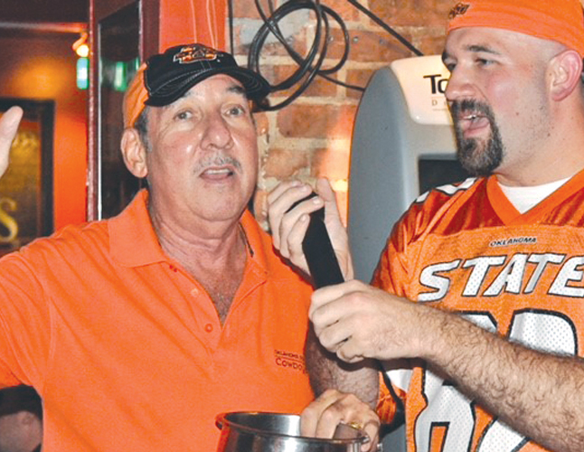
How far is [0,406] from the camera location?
386 centimetres

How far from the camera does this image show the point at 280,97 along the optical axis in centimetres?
284

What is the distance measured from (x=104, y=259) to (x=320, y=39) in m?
0.95

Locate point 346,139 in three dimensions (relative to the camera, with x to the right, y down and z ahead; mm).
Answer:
(144, -228, 2910)

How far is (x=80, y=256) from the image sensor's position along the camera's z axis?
2.21 m

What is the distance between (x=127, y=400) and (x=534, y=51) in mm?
1048

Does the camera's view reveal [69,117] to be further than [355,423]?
Yes

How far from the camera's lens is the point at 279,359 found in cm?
222

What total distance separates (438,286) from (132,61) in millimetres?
1210

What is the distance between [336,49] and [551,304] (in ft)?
3.88

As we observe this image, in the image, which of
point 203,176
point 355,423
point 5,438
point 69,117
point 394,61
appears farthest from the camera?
point 69,117

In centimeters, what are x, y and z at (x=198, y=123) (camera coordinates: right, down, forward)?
(-20, -21, 231)

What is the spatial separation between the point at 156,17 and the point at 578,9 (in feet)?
3.47

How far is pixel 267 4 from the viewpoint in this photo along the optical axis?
283 centimetres

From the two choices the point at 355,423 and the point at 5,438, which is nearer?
the point at 355,423

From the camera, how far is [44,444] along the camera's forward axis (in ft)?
6.85

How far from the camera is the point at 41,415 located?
3.71 meters

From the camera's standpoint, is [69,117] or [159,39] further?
[69,117]

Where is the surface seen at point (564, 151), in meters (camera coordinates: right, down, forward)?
(0.53, -0.14, 2.13)

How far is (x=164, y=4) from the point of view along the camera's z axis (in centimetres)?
273

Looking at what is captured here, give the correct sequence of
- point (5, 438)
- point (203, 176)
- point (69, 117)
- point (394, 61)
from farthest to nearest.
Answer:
point (69, 117), point (5, 438), point (394, 61), point (203, 176)

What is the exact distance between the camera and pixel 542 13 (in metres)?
2.17

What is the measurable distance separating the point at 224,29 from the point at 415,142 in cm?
57
